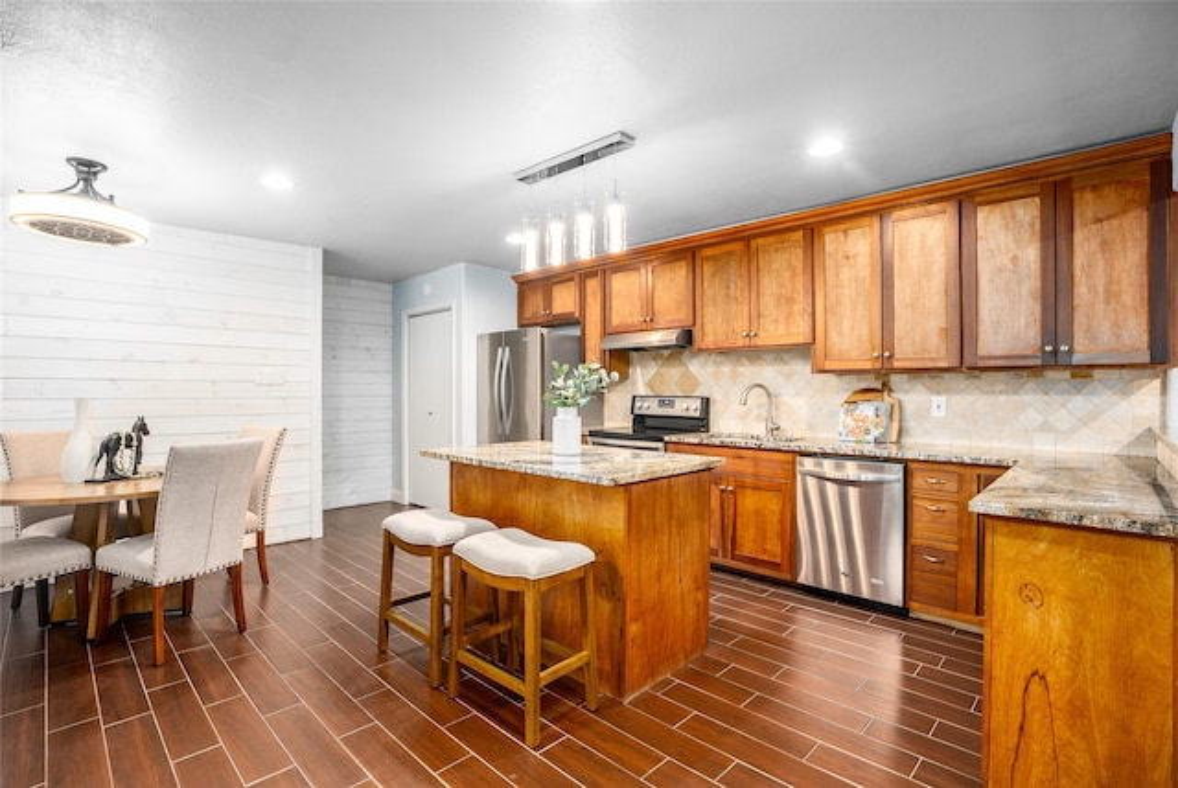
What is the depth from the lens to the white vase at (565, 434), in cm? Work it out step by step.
Edge pixels: (566, 407), (567, 456)
True size across the view ~ 23.3 cm
Size in pixels = sqrt((567 - 566)**2 + (456 - 407)**2) = 49 px
Focal length ~ 570 px
Distance = focal length * true size / size in pixels = 570 * 23.3 / 49 = 271.0 cm
